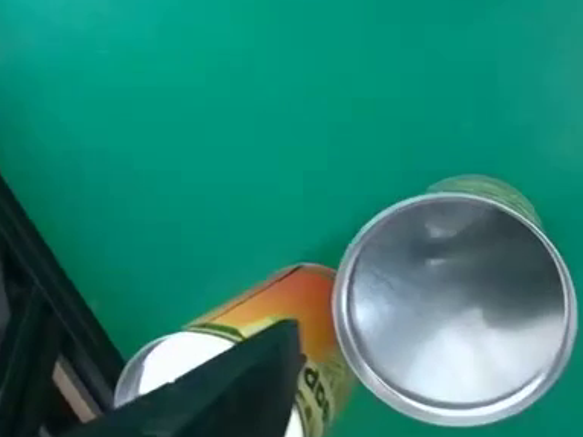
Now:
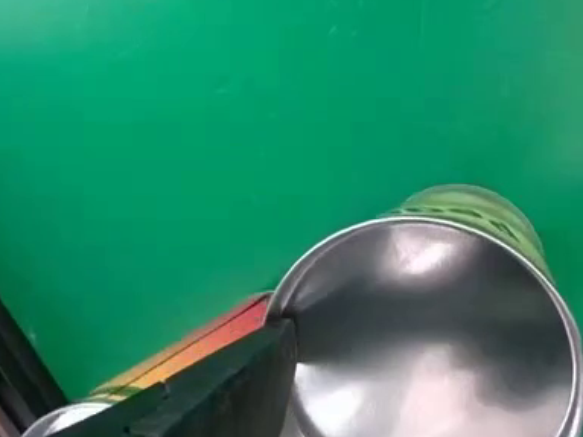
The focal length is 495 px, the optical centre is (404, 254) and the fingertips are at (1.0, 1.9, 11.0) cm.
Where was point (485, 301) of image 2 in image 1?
[502, 257]
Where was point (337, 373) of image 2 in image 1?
[387, 312]
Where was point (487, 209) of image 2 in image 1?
[502, 192]
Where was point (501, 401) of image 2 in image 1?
[512, 329]
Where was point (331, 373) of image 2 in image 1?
[382, 312]
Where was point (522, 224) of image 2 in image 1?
[529, 206]
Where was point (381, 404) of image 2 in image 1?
[420, 338]
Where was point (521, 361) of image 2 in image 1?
[527, 299]
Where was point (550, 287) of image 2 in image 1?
[550, 246]
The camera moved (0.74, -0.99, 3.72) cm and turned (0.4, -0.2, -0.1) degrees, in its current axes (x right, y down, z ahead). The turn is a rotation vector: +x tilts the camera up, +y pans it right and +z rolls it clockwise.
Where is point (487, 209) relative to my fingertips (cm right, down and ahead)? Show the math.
Match in image 1: (502, 192)
Lens distortion: too large to triangulate
Depth ≈ 14.0 cm
Right of the camera = (x - centre x) × depth / focal length = (487 - 404) × 14.0 / 495 = 2.3 cm
Down from the camera = (y - centre y) × depth / focal length = (209 - 254) × 14.0 / 495 = -1.3 cm
From the fingertips = (right, down, depth) - fingertips = (2.3, -1.3, 14.0) - (1.0, 1.9, 11.0) = (1.3, -3.2, 3.0) cm
Between the fingers? no
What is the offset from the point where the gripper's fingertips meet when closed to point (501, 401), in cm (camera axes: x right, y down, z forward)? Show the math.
Match in image 1: (512, 329)
Lens distortion: small
Corrected for the turn = (512, 329) rotated by (-0.4, 0.2, 0.1) degrees = (514, 333)
Parallax in y = 333 - 401 = -68 px
Pixels from centre = 333 - 254 = 79 px
Depth = (focal length × move down - pixels from centre × move ahead) / parallax = (495 × (-0.99) - 79 × 3.72) / (-68) = (-490.05 - 293.88) / (-68) = -783.93 / (-68) = 11.5 cm
Right of the camera = (x - centre x) × depth / focal length = (501 - 404) × 11.5 / 495 = 2.3 cm
Down from the camera = (y - centre y) × depth / focal length = (401 - 254) × 11.5 / 495 = 3.4 cm
From the fingertips = (right, down, depth) - fingertips = (2.3, 3.4, 11.5) - (1.0, 1.9, 11.0) = (1.3, 1.5, 0.5) cm
Between the fingers? maybe
